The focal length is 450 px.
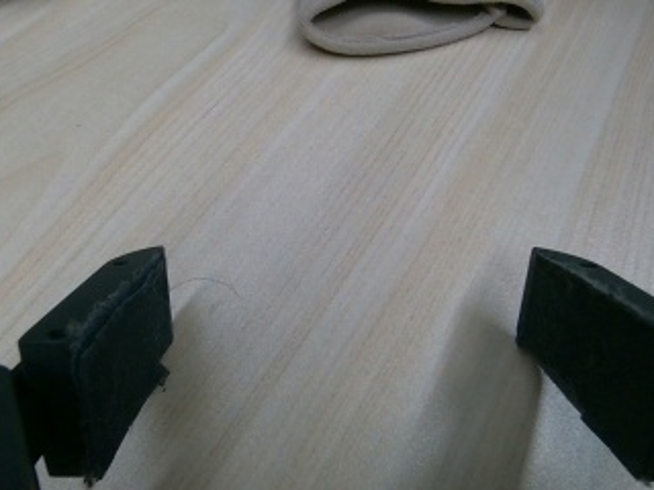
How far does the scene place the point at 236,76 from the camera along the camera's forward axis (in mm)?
144

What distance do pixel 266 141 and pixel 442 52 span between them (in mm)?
71

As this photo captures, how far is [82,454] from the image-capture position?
5.9 centimetres

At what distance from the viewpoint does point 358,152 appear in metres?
0.13

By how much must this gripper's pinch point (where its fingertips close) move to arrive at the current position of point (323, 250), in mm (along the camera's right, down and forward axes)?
(-5, -6, 1)

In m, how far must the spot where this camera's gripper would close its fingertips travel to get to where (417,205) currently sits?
0.03

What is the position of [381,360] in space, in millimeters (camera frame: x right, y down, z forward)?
(12, 27, 102)

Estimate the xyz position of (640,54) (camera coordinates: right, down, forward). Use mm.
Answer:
(107, -65, 156)

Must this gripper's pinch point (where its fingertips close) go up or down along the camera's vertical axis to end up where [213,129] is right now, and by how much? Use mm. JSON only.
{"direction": "up", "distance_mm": 43}

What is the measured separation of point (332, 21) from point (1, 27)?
11.8 cm

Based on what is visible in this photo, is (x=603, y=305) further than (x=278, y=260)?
No

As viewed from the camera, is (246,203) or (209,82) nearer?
(246,203)

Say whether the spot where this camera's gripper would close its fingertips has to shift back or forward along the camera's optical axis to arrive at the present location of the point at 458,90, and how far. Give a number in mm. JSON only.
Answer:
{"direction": "forward", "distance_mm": 30}

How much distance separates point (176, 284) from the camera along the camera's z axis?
0.11 m

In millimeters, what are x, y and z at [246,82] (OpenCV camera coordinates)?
(-26, -53, 143)

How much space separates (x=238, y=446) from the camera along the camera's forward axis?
93 mm

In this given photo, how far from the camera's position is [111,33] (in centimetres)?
15.2

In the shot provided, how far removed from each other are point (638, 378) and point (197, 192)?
0.343 feet

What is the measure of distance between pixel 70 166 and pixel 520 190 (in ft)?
0.42

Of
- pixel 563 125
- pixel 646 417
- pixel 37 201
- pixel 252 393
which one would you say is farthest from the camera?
pixel 563 125

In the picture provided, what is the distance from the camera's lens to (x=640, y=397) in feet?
0.22

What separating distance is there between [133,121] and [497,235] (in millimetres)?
111

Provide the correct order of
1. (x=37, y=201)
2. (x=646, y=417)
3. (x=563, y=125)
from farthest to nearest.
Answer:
(x=563, y=125) → (x=37, y=201) → (x=646, y=417)

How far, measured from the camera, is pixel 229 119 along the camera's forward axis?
0.444 feet

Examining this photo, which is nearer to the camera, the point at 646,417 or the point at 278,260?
the point at 646,417

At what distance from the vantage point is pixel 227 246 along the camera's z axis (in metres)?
0.12
